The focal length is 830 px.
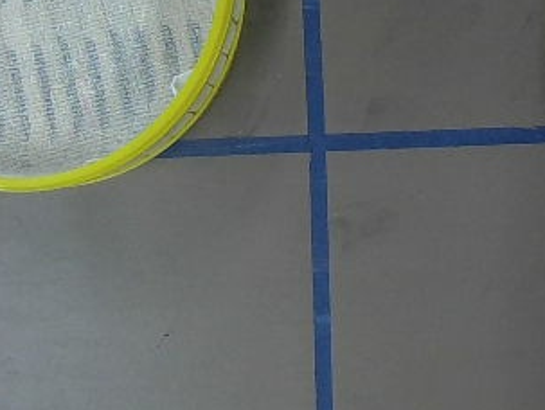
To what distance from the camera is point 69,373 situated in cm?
49.3

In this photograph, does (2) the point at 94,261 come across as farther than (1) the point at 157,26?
Yes

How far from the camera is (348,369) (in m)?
0.489

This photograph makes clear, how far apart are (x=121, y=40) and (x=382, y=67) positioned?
145 millimetres

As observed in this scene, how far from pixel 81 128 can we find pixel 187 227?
0.082 metres

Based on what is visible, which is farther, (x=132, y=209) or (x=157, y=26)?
(x=132, y=209)

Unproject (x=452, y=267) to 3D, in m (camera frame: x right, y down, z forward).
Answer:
(0.105, 0.036, 0.482)

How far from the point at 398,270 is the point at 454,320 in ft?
0.148

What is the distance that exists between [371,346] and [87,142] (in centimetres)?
19.9

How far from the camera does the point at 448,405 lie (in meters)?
0.489

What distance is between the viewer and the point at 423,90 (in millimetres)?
474

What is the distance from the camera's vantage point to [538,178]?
47.7 cm

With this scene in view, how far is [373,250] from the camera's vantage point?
482 millimetres

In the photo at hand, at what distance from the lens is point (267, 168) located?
0.479m

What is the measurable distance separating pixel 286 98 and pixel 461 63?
0.102 meters

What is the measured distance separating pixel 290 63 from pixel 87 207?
0.143 m

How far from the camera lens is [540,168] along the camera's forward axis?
477 mm

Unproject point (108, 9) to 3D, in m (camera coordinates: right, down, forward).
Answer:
(-0.086, -0.103, 0.447)

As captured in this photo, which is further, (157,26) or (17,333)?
(17,333)

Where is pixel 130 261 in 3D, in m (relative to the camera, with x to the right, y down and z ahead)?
(-0.082, 0.033, 0.486)

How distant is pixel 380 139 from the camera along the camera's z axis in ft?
1.564
